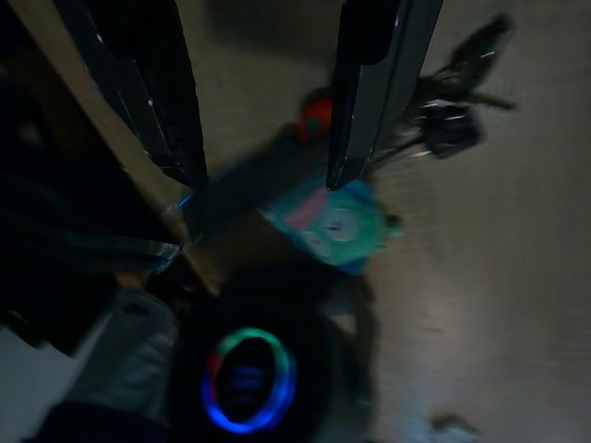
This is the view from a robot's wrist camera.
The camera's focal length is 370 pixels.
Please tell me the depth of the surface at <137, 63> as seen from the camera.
around 66 millimetres

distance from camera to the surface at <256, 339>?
around 296 millimetres

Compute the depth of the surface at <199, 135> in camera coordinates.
around 103 millimetres

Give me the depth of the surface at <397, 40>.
around 64 millimetres

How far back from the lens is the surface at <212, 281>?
around 416 millimetres

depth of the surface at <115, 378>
around 886 millimetres

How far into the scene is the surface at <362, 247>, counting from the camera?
around 268 millimetres

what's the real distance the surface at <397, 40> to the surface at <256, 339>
around 269 millimetres

